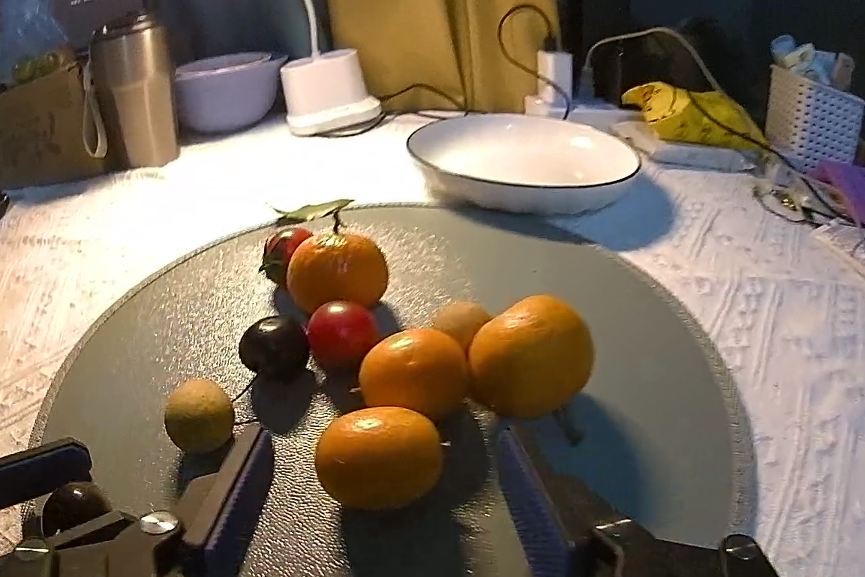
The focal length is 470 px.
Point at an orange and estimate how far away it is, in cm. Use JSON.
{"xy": [380, 455], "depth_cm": 12.2}
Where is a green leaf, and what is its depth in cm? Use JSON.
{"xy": [313, 211], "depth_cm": 30.7}
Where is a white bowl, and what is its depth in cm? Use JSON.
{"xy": [522, 164], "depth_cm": 34.7}
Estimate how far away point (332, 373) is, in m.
0.186
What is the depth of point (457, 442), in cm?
15.4
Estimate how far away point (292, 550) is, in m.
0.125
